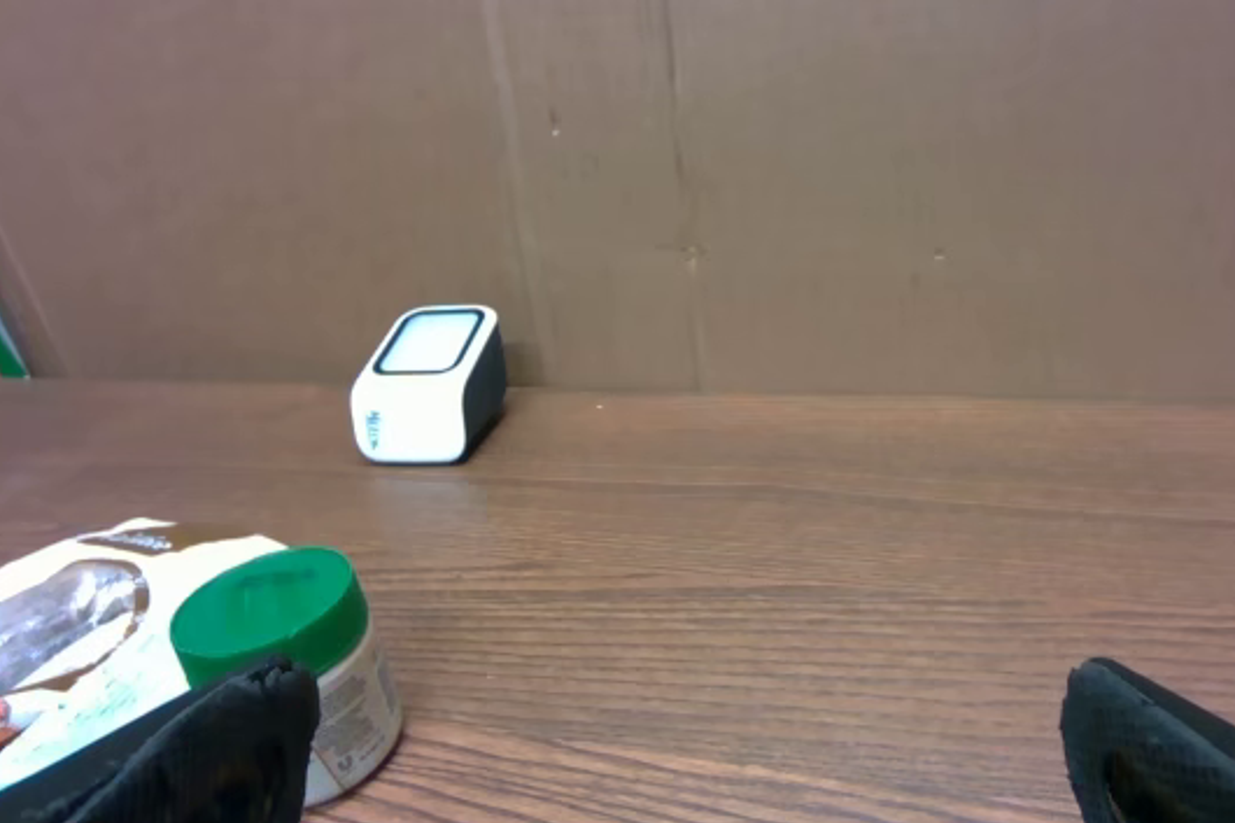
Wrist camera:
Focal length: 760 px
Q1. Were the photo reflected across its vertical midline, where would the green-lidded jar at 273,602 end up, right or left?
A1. right

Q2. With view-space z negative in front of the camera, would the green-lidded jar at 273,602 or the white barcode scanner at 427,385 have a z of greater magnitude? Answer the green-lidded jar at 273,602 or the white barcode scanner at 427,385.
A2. the white barcode scanner

